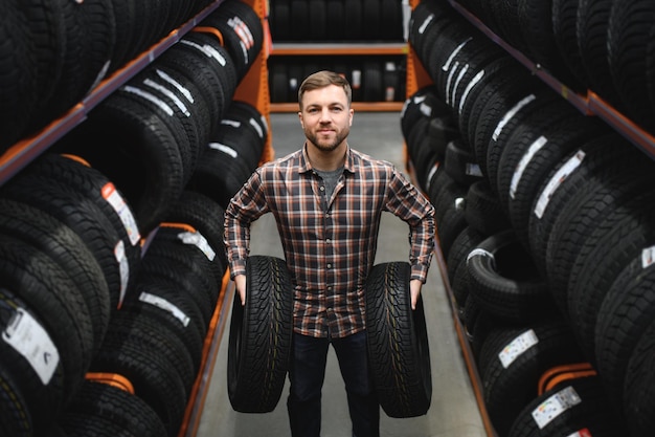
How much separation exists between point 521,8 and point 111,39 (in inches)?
54.1

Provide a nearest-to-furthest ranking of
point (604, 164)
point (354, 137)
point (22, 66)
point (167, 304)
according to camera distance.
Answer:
point (22, 66) → point (604, 164) → point (167, 304) → point (354, 137)

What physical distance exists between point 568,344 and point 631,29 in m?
1.46

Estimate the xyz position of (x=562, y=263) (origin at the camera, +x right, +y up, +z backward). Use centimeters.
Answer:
(73, -14, -208)

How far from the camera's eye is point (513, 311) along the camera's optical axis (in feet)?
9.11

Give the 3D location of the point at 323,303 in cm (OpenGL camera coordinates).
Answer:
(-1, -32, -253)

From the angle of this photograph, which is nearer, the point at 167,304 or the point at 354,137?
the point at 167,304

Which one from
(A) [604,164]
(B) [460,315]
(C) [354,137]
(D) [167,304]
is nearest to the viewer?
(A) [604,164]

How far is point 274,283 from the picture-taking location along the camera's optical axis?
2.42 metres

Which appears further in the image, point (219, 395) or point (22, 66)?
point (219, 395)

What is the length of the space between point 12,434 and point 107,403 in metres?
0.89

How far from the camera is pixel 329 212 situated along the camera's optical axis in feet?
7.89

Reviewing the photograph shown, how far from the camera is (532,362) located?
265 centimetres

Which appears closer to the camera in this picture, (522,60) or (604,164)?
(604,164)

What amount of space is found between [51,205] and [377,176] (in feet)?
3.60

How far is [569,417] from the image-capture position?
2.28 m

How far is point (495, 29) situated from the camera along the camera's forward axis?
3.15m

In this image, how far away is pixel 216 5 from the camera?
15.6ft

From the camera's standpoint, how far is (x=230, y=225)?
2615 millimetres

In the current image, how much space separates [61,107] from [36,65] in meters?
0.41

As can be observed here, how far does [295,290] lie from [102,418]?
82 centimetres

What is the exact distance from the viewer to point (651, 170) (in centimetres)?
195

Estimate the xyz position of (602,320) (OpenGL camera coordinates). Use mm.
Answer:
(727, -269, -1774)
